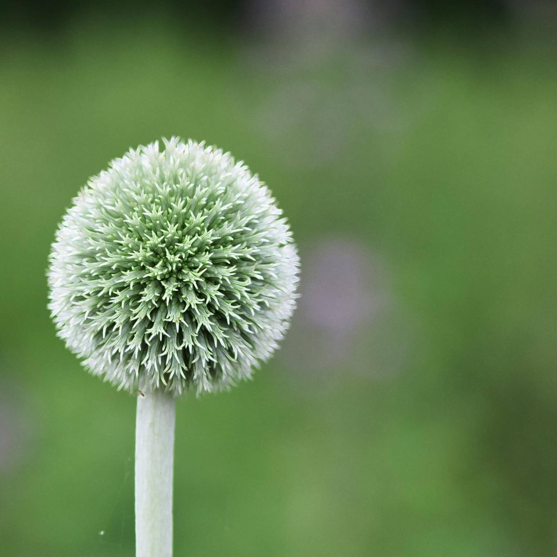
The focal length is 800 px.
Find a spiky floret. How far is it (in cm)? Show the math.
Position in the image: (173, 271)
Opposite edges: (115, 383), (230, 155)
Span in the image = √((230 - 115)² + (383 - 155)²) = 255 px
True span ≈ 4.5 cm
Distance from the camera = focal length · true span / span in the image = 800 · 4.5 / 255 = 14.1 cm
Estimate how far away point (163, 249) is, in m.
0.137
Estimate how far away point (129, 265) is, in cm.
13.8
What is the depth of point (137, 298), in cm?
14.0
